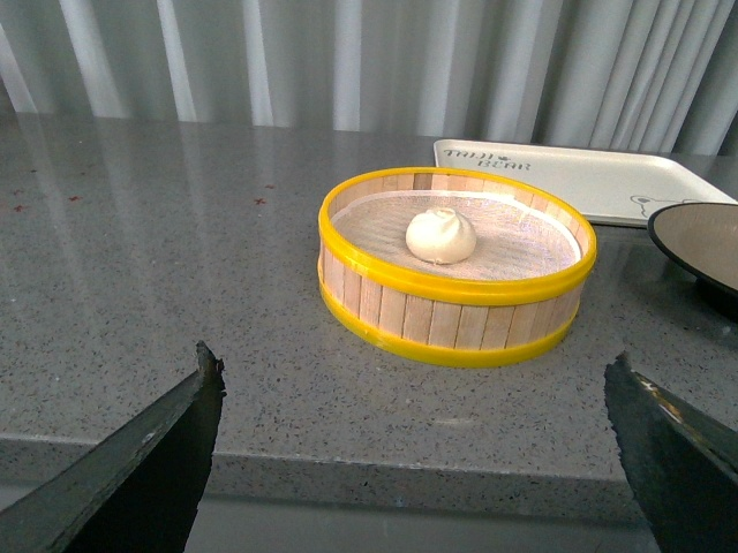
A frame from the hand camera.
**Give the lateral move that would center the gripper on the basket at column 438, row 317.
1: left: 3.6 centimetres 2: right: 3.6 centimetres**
2

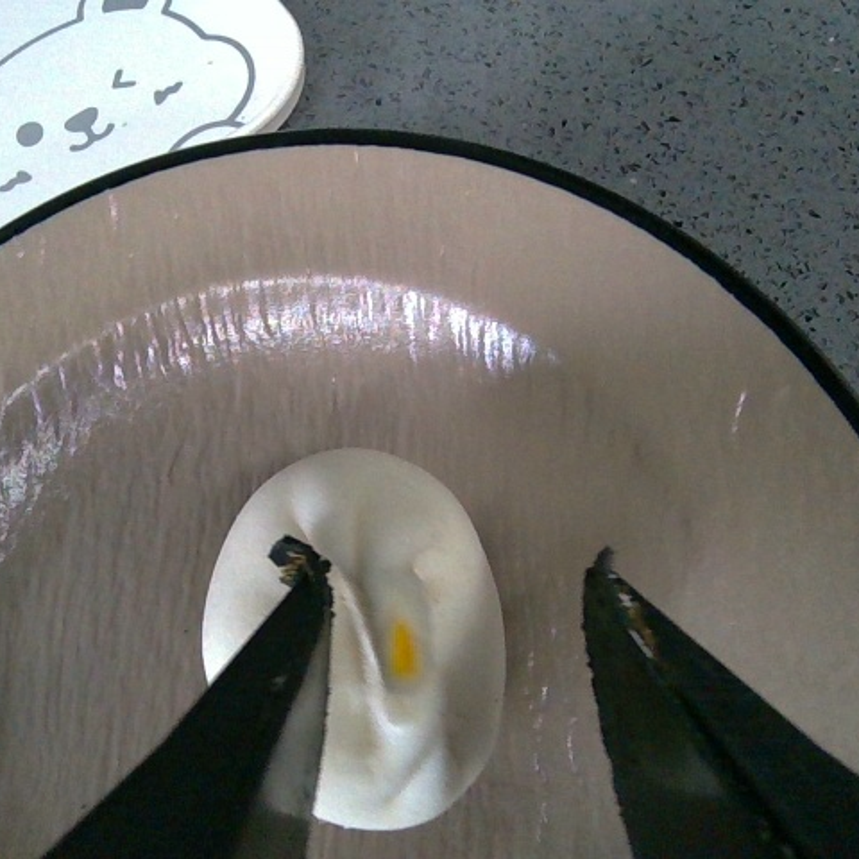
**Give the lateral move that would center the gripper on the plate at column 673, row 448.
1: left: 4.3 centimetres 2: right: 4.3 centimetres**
2

